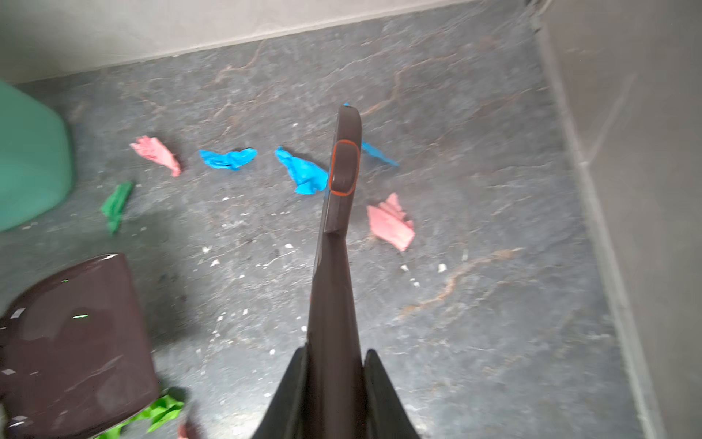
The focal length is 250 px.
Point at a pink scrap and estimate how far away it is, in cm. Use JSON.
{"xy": [150, 148], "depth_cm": 38.9}
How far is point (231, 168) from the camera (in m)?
0.374
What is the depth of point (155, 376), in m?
0.276
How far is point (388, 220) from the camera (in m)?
0.318
